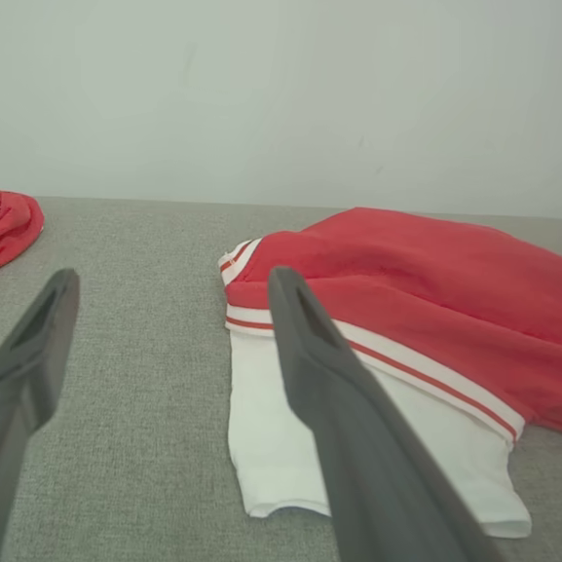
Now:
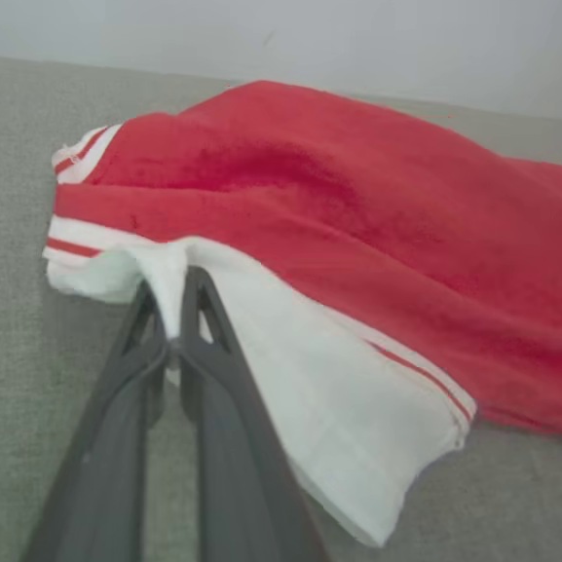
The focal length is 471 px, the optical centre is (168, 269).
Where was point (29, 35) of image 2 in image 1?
[185, 182]
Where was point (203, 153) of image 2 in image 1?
[314, 257]
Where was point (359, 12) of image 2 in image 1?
[460, 145]
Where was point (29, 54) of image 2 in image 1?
[184, 195]
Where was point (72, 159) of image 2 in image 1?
[230, 261]
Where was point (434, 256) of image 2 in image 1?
[495, 327]
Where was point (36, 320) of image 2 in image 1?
[207, 358]
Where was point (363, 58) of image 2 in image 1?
[469, 182]
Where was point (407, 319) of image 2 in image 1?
[469, 368]
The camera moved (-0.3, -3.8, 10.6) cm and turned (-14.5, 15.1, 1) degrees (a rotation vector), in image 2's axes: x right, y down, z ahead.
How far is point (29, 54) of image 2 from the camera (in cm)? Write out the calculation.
Match in image 1: (184, 195)
Lens distortion: small
Corrected for the turn = (184, 195) rotated by (14.5, -15.1, -1) degrees = (51, 61)
Shift in x = 51 − 29 = 22 px
Pixels from centre = 51 − 168 = -117 px
Depth = (focal length × move right − pixels from centre × move ahead) ÷ shift = (471 × (-0.3) − (-117) × 10.6) ÷ 22 = (-141.3 − (-1240.2)) ÷ 22 = 1098.9 ÷ 22 = 50.0 cm
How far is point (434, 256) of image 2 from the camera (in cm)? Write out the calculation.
Match in image 1: (495, 327)
Lens distortion: small
Corrected for the turn = (495, 327) rotated by (14.5, -15.1, -1) degrees = (336, 203)
Shift in x = 336 − 434 = -98 px
Pixels from centre = 336 − 168 = 168 px
Depth = (focal length × move right − pixels from centre × move ahead) ÷ shift = (471 × (-0.3) − 168 × 10.6) ÷ (-98) = (-141.3 − 1780.8) ÷ (-98) = -1922.1 ÷ (-98) = 19.6 cm
